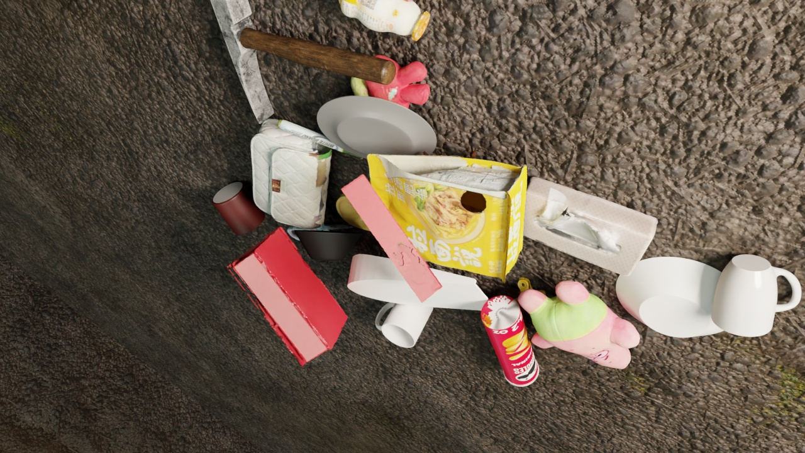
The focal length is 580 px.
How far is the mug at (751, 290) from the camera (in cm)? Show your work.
Edges: (713, 295), (801, 295)
Physical size parallel to the image plane: about 11.3 cm
Apparent size = 801 - 713 = 88 px
Distance = focal length * physical size / apparent size = 580 * 11.3 / 88 = 74.5 cm
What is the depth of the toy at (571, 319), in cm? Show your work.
Edges: (518, 301), (640, 336)
Physical size parallel to the image plane: about 20.7 cm
Apparent size = sqrt((640 - 518)^2 + (336 - 301)^2) = 127 px
Distance = focal length * physical size / apparent size = 580 * 20.7 / 127 = 94.5 cm
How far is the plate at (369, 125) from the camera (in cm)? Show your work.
Edges: (319, 127), (432, 128)
Physical size parallel to the image plane: about 16.6 cm
Apparent size = sqrt((432 - 319)^2 + (128 - 127)^2) = 113 px
Distance = focal length * physical size / apparent size = 580 * 16.6 / 113 = 85.2 cm
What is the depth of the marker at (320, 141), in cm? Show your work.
Edges: (277, 124), (363, 158)
Physical size parallel to the image plane: about 14.9 cm
Apparent size = sqrt((363 - 277)^2 + (158 - 124)^2) = 92 px
Distance = focal length * physical size / apparent size = 580 * 14.9 / 92 = 93.9 cm
